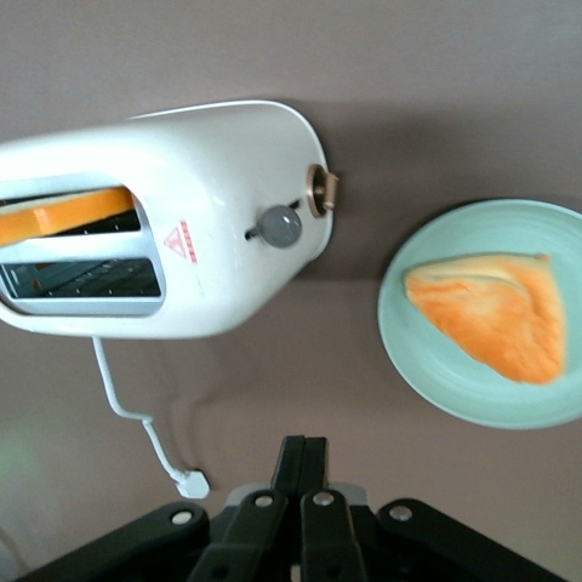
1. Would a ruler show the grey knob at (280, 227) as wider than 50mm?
No.
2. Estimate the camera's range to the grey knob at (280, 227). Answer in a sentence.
The camera sees the grey knob at (280, 227) at a depth of 25.1cm.
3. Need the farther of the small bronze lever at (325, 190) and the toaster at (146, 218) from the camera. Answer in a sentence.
Of the small bronze lever at (325, 190) and the toaster at (146, 218), the one sitting further away is the small bronze lever.
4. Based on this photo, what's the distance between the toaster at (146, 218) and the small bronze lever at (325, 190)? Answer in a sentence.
Between the toaster at (146, 218) and the small bronze lever at (325, 190), the distance is 13.1cm.
